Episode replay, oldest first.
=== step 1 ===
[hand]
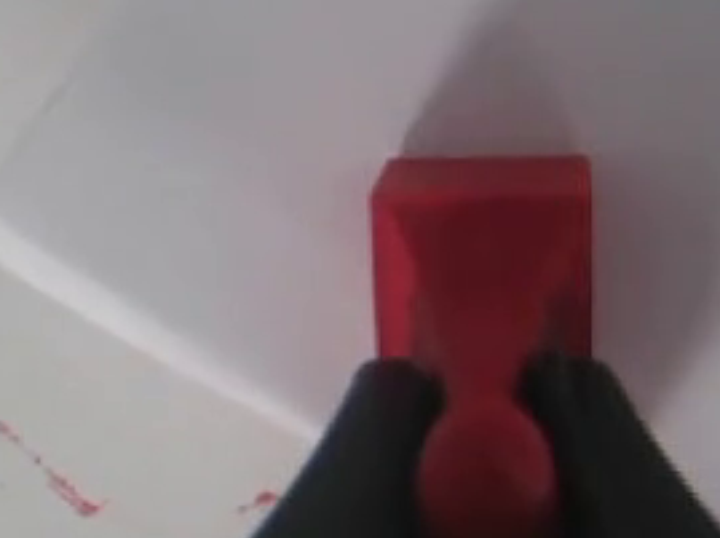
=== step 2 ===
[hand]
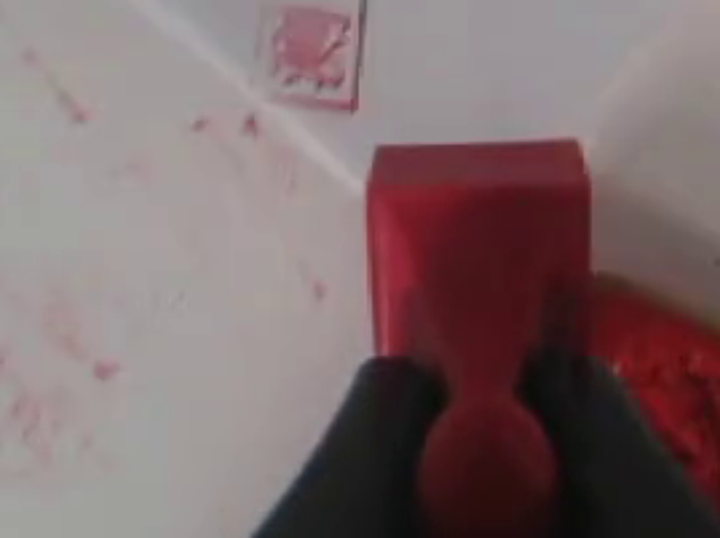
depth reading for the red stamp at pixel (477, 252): 0.116 m.
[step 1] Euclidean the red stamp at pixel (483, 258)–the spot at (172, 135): 0.037 m.
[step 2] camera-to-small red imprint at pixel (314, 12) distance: 0.244 m.
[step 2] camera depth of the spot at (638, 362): 0.254 m.
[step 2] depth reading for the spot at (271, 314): 0.250 m.
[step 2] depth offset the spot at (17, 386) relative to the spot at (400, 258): 0.124 m.
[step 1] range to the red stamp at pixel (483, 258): 0.114 m.
